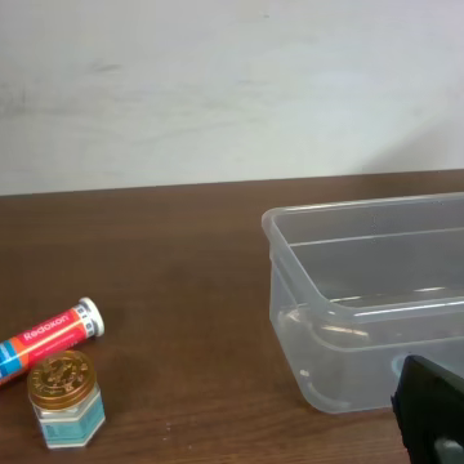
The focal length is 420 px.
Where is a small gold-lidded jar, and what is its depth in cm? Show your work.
Location: (63, 391)
Endpoints: (35, 412), (98, 390)
Size in the image = √((98 − 35)² + (412 − 390)²) = 67 px
Real size ≈ 3.8 cm
Depth = focal length × real size / size in the image = 420 × 3.8 / 67 = 23.8 cm
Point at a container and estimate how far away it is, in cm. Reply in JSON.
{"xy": [401, 271], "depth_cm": 37.5}
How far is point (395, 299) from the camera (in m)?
0.382
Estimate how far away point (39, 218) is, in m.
0.540
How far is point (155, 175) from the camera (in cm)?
61.8
